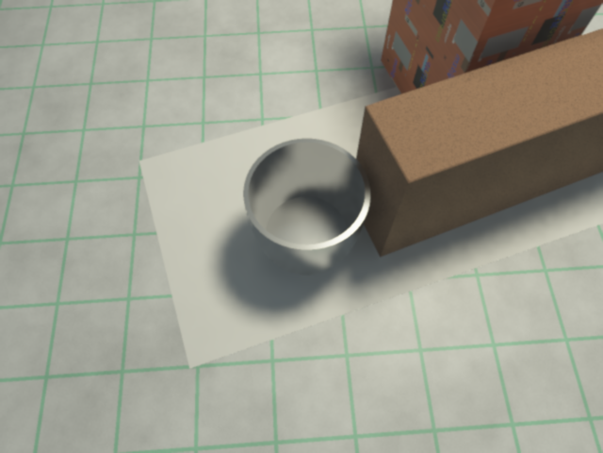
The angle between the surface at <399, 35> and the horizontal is 90°.
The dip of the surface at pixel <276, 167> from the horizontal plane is 88°.
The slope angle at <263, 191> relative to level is 85°.
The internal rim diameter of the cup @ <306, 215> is 0.08 metres.
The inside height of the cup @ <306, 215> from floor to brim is 0.07 metres.
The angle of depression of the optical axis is 65°.
